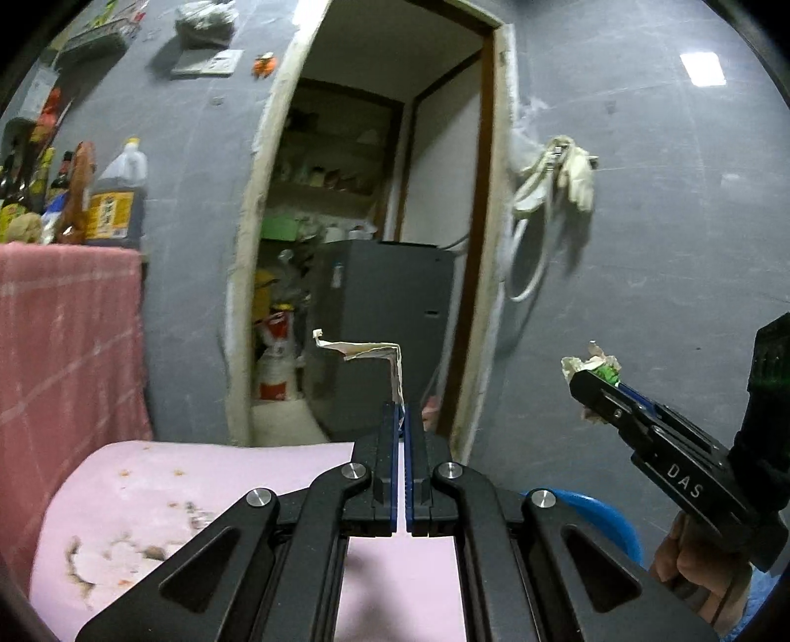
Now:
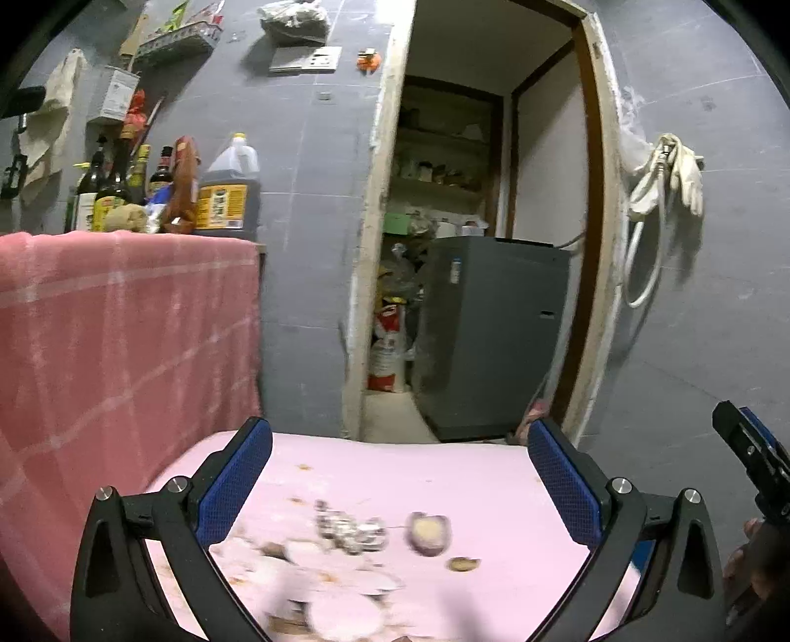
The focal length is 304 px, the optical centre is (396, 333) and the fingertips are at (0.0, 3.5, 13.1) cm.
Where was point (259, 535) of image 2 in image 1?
[142, 539]
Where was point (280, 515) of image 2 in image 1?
[160, 519]
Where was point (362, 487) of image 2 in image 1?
[231, 489]
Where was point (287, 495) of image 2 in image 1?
[165, 500]
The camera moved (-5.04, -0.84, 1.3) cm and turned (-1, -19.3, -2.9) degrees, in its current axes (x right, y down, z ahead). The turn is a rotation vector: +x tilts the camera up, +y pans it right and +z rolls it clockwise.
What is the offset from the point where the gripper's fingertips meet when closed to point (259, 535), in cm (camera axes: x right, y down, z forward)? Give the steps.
Match in image 1: (142, 539)
Lens distortion: too large to triangulate
Depth ≈ 19.5 cm
Right of the camera ≈ -11.6 cm
Down from the camera ≈ 17.2 cm
From the fingertips = (right, down, depth) − fingertips = (-11.6, 17.2, 19.5) − (0.0, 3.5, 13.1) = (-11.6, 13.7, 6.4) cm
If I closed now, would that point be between the fingertips? no
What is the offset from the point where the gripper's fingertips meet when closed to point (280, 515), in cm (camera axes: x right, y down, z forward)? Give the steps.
Match in image 1: (160, 519)
Lens distortion: too large to triangulate
Depth ≈ 22.6 cm
Right of the camera ≈ -10.6 cm
Down from the camera ≈ 16.7 cm
From the fingertips = (right, down, depth) − fingertips = (-10.6, 16.7, 22.6) − (0.0, 3.5, 13.1) = (-10.6, 13.2, 9.5) cm
If I closed now, would that point be between the fingertips? no
